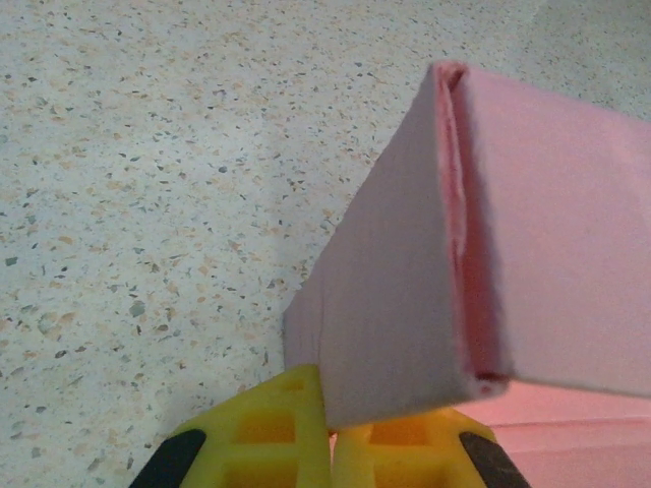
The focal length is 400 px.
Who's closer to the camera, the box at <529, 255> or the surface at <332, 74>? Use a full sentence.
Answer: For the box at <529, 255> versus the surface at <332, 74>, closer to the camera is the box at <529, 255>.
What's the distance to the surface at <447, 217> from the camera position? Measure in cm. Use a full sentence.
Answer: Seen from the camera, the surface at <447, 217> lies at a depth of 4.2 centimeters.
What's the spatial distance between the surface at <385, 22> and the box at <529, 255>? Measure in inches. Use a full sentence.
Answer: The direct distance between the surface at <385, 22> and the box at <529, 255> works out to 10.1 inches.
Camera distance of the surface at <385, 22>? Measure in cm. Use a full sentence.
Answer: The camera sees the surface at <385, 22> at a depth of 25.0 centimeters.
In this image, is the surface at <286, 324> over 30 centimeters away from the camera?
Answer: no
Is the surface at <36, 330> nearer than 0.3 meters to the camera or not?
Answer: yes
